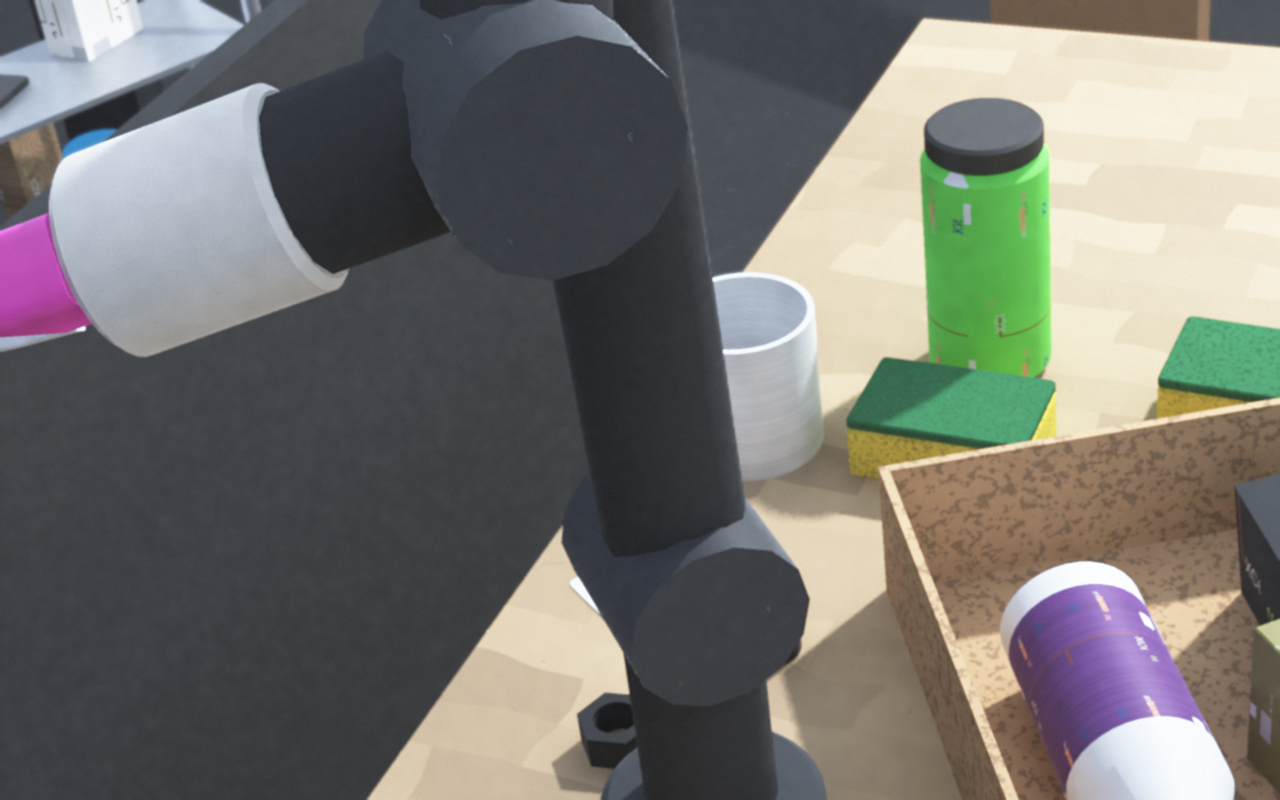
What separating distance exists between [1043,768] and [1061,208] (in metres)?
0.493

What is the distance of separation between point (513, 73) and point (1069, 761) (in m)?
0.456

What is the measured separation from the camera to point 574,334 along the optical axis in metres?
0.812

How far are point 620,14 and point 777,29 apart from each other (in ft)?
9.429

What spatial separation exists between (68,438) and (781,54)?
97.21 inches

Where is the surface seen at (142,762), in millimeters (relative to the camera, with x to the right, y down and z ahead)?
(-270, 197, 1233)

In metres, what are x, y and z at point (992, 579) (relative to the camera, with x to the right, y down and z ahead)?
(0.172, 0.088, 1.110)

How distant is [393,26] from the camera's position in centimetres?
66.1

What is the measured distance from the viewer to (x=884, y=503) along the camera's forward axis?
1.075 metres

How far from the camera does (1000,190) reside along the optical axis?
116.9 centimetres

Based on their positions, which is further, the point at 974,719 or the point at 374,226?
the point at 974,719

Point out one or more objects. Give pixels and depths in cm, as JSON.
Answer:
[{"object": "jar", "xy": [987, 236], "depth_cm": 118.5}]

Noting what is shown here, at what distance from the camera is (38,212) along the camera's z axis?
1.100 meters

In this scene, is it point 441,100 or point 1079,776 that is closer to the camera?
point 441,100

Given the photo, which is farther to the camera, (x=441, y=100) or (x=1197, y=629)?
(x=1197, y=629)

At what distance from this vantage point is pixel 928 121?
1.193 metres

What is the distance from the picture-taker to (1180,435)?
108.4 centimetres

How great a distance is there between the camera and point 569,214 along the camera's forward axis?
64.0 cm
